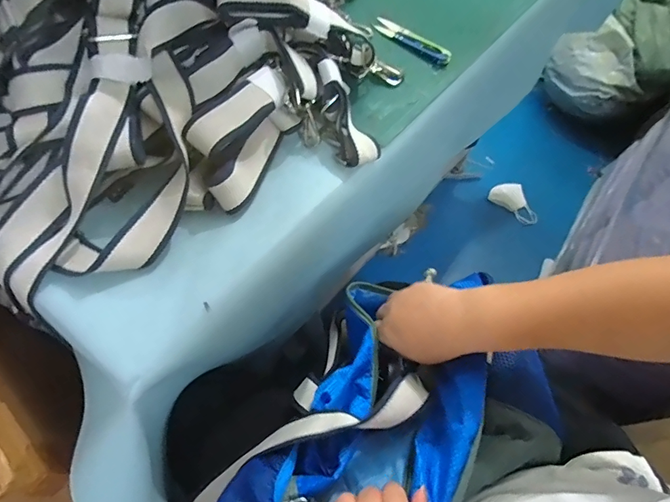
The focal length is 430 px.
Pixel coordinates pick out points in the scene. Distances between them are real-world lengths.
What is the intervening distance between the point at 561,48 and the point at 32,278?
5.330 ft

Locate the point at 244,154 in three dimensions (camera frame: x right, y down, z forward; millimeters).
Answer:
(-89, -94, 418)

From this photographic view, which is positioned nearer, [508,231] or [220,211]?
[220,211]

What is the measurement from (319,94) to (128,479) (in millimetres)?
402

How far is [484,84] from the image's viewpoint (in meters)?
1.19

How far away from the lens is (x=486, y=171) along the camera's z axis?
4.640ft

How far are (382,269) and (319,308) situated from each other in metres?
0.33

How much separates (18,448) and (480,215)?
1.27 m

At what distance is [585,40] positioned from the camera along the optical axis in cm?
135.4

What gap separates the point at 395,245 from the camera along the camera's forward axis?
1.20 meters

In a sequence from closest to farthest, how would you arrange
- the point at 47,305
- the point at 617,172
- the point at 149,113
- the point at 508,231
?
the point at 47,305 → the point at 149,113 → the point at 617,172 → the point at 508,231

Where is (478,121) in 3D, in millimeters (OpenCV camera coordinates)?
(412, -373, 1235)

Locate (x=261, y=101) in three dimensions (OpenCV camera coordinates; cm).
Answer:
(-7.2, -14.6, 41.8)

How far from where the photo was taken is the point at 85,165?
35.7cm

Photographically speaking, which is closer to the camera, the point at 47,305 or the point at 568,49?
the point at 47,305

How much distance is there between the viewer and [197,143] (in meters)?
0.39

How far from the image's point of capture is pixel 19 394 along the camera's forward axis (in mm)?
413

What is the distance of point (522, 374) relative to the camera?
0.44 metres

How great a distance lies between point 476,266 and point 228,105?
1.08 metres

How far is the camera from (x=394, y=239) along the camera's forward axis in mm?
1193

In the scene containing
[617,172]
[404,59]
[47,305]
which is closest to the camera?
[47,305]

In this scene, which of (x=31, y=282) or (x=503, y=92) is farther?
(x=503, y=92)

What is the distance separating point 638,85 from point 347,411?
1434 millimetres
